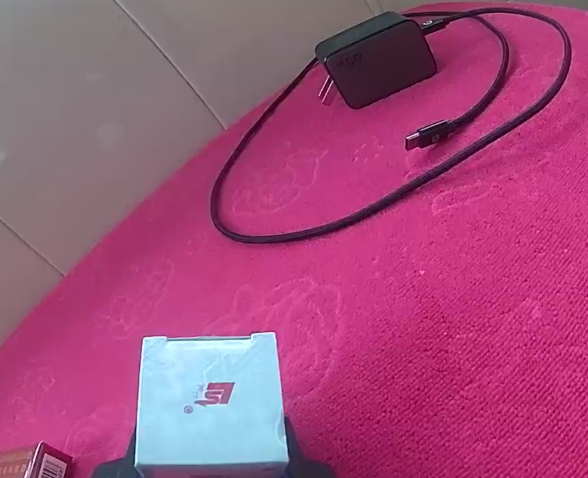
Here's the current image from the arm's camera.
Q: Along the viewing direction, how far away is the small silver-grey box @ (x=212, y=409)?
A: 3.2 inches.
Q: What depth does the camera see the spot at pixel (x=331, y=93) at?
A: 11.5 inches.
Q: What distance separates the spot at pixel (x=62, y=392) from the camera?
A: 8.0 inches.
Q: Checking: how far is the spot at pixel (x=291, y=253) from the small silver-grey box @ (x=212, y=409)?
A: 4.4 inches.
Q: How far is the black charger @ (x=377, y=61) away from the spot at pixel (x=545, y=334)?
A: 7.4 inches.
